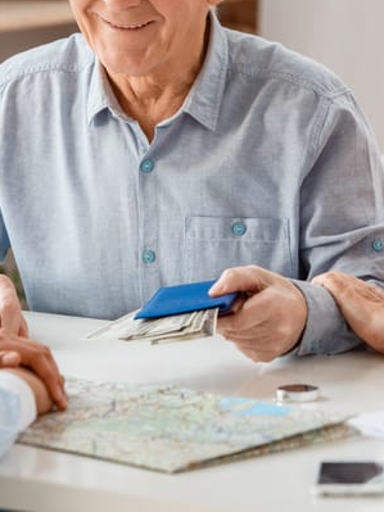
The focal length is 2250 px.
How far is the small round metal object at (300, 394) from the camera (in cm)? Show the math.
Edges: (275, 393), (320, 392)
Real size: about 4.1 cm
Apparent size = sqrt((320 - 275)^2 + (393 - 392)^2) = 45 px
Depth = focal length * real size / apparent size = 2250 * 4.1 / 45 = 205.0 cm
